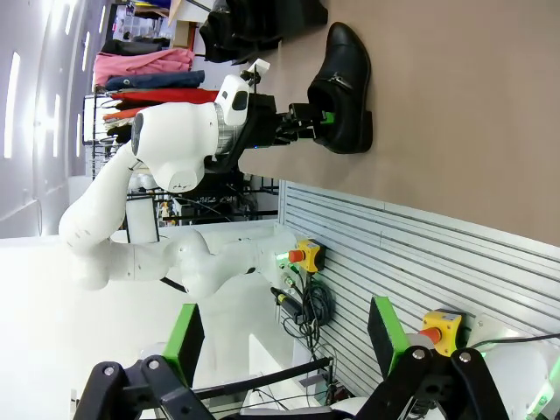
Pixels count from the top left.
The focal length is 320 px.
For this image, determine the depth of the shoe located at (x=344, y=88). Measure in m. Maybe 0.504 m.
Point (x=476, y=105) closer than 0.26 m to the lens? no
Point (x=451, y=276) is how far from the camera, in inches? Around 21.7 in.
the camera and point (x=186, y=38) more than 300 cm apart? yes
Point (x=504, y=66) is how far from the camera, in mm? Roughly 300 mm.
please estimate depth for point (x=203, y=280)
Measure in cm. 87.5 cm from the camera.
